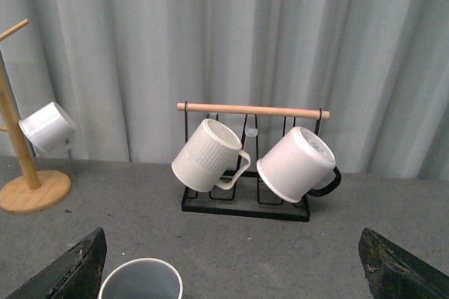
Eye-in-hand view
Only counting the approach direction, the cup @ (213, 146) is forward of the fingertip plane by 0.342 metres.
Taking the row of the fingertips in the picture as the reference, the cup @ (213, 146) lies above it.
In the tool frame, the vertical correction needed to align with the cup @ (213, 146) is 0.135 metres down.
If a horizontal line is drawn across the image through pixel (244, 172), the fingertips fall below it.
